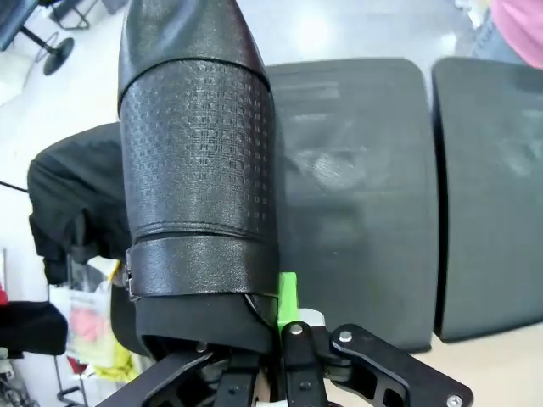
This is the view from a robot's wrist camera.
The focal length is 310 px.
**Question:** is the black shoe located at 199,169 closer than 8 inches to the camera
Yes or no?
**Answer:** Yes

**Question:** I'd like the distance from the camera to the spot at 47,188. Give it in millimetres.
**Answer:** 616

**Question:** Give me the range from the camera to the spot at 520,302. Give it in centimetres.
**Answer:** 21.1

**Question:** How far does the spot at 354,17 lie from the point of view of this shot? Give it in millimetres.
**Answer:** 1286

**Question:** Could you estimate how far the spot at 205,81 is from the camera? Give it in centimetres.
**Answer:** 10.7

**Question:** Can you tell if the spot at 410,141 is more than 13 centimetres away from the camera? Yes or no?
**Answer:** Yes

